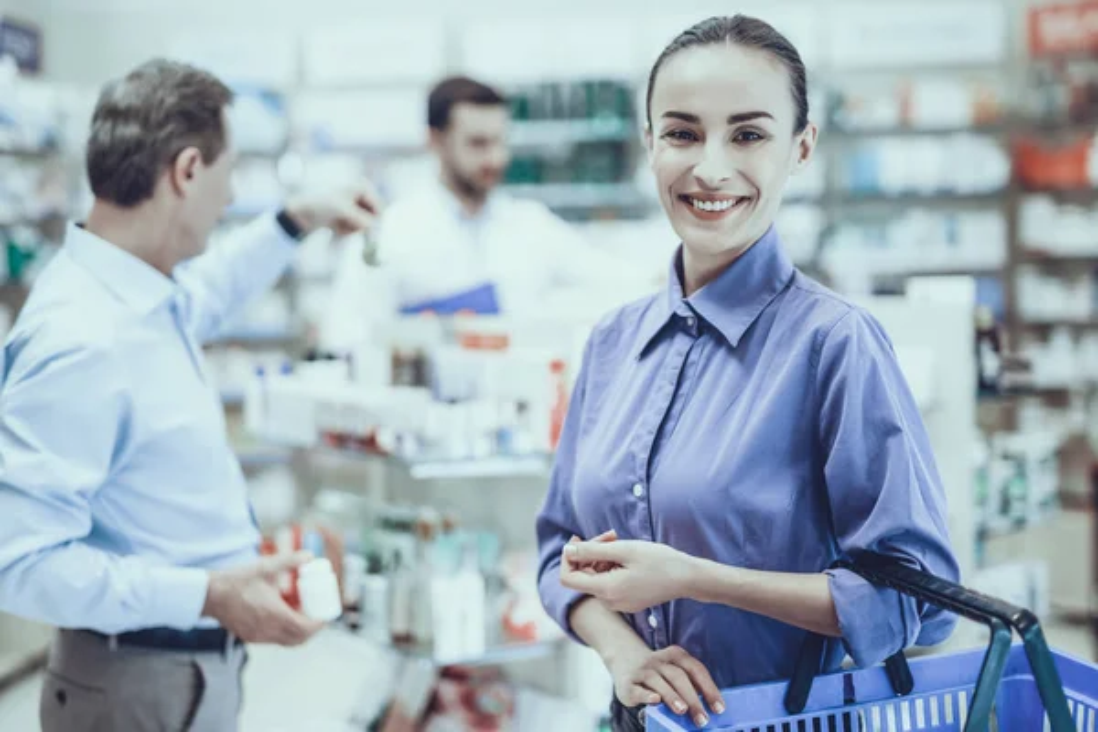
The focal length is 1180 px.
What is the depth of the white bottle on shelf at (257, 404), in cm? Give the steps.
Endpoints: (254, 365), (256, 436)
Physical size: about 20.0 cm
Apparent size = sqrt((256 - 254)^2 + (436 - 365)^2) = 71 px
Distance = focal length * physical size / apparent size = 1180 * 20.0 / 71 = 332.4 cm
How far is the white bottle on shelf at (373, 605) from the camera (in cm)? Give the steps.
Endpoints: (375, 573), (375, 641)
Physical size: about 16.4 cm
Apparent size = 641 - 573 = 68 px
Distance = focal length * physical size / apparent size = 1180 * 16.4 / 68 = 284.6 cm
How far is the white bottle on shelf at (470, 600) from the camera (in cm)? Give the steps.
Endpoints: (466, 541), (474, 659)
Physical size: about 28.6 cm
Apparent size = sqrt((474 - 466)^2 + (659 - 541)^2) = 118 px
Distance = focal length * physical size / apparent size = 1180 * 28.6 / 118 = 286.0 cm
